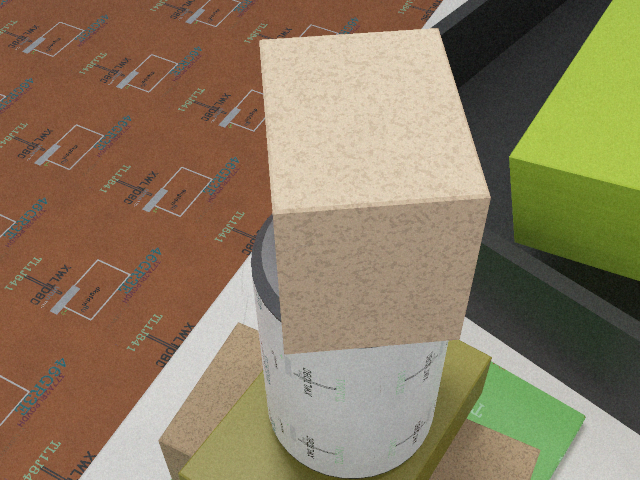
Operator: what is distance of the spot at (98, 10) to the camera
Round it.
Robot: Close to 197 centimeters.
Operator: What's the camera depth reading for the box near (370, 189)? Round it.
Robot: Approximately 21 centimeters.
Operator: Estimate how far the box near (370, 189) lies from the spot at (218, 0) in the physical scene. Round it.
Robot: About 189 centimeters apart.
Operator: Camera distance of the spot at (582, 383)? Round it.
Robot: It's 49 centimeters away.
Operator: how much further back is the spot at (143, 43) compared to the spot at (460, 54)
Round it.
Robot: Looks like 125 centimeters.
